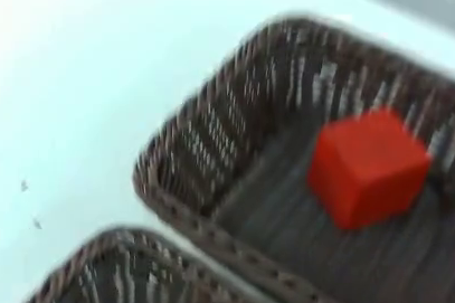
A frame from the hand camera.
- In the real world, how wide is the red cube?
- I'd put it at 7.4cm.
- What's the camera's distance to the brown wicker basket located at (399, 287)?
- I'd estimate 42.9cm.
